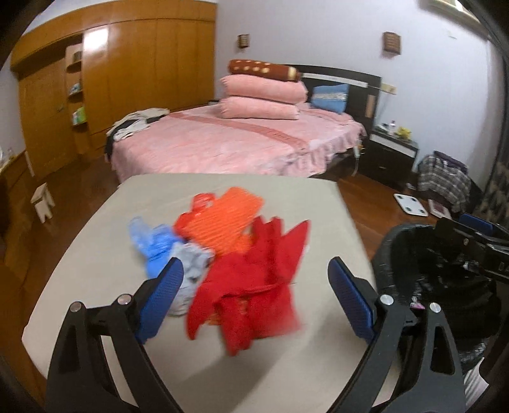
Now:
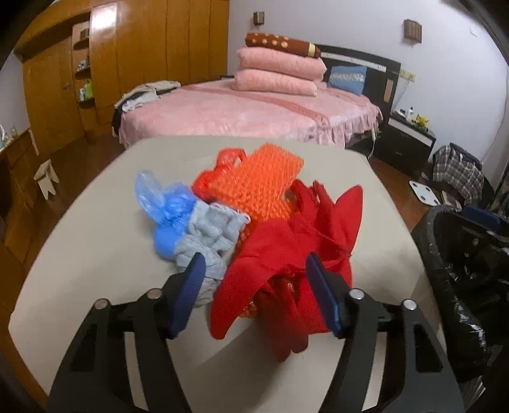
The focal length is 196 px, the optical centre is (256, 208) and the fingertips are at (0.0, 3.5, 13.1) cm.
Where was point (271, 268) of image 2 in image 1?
[225, 290]
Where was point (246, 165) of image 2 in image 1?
[214, 209]
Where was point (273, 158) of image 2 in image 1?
[236, 200]
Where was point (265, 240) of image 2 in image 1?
[222, 269]
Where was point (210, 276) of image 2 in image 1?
[184, 294]
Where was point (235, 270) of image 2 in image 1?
[200, 291]
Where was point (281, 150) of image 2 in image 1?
[244, 192]
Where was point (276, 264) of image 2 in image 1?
[229, 287]
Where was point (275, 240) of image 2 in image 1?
[229, 269]
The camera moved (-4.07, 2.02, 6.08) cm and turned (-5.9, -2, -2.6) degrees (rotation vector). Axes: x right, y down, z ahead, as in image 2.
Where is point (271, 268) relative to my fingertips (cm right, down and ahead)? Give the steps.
Match in image 1: (225, 290)
Lens distortion: too large to triangulate
Depth ≈ 13.5 cm
Right of the camera ≈ 1.1 cm
Down from the camera ≈ 4.3 cm
From the fingertips = (right, down, depth) - fingertips = (1.1, 4.3, 13.5) - (0.0, 3.5, 13.1) = (1.1, 0.8, 0.4) cm
Between the fingers? yes
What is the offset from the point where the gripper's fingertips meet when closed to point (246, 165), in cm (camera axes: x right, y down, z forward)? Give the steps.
Match in image 1: (214, 209)
Lens distortion: small
With the camera's turn undone = (214, 209) rotated by (5.9, 2, 2.6) degrees = (221, 187)
Shift in x = 221 - 246 = -25 px
Pixels from centre = 221 - 256 = -35 px
Depth = (focal length · move right - pixels from centre · move ahead) / shift = (196 · (-4.07) - (-35) · 6.08) / (-25) = (-797.72 - (-212.8)) / (-25) = -584.92 / (-25) = 23.4 cm
Right of the camera ≈ -1.1 cm
Down from the camera ≈ -5.3 cm
From the fingertips = (right, down, depth) - fingertips = (-1.1, -5.3, 23.4) - (0.0, 3.5, 13.1) = (-1.1, -8.8, 10.3) cm
Between the fingers? no
